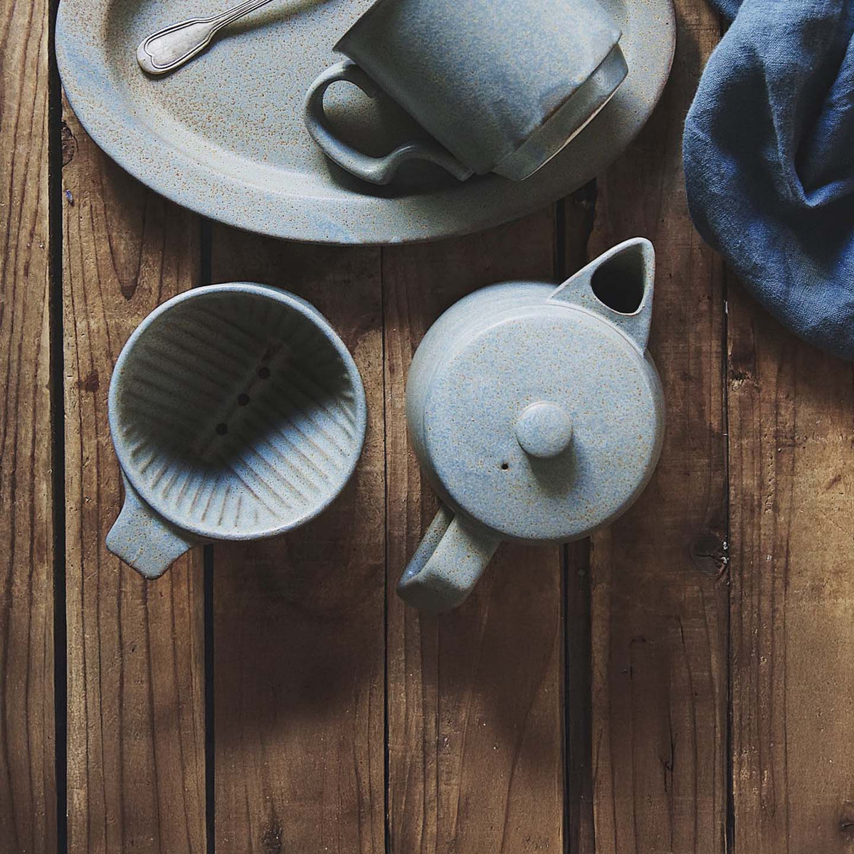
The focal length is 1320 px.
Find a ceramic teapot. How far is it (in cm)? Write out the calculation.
Pixel: (533, 417)
Edges: (420, 606), (638, 238)
Span in the image = √((638 - 420)² + (606 - 238)²) = 428 px
Real span ≈ 17.9 cm
Depth = focal length · real span / span in the image = 1320 · 17.9 / 428 = 55.2 cm
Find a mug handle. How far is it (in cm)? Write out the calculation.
Pixel: (354, 156)
Edges: (307, 95), (464, 180)
Span in the image = √((464 - 307)² + (180 - 95)²) = 179 px
Real span ≈ 7.9 cm
Depth = focal length · real span / span in the image = 1320 · 7.9 / 179 = 58.3 cm
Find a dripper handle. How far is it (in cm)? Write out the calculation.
Pixel: (145, 536)
Edges: (121, 473), (169, 564)
Span in the image = √((169 - 121)² + (564 - 473)²) = 103 px
Real span ≈ 4.4 cm
Depth = focal length · real span / span in the image = 1320 · 4.4 / 103 = 56.4 cm
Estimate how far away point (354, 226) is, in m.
0.601
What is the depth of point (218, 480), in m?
0.615
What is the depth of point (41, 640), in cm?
63.6
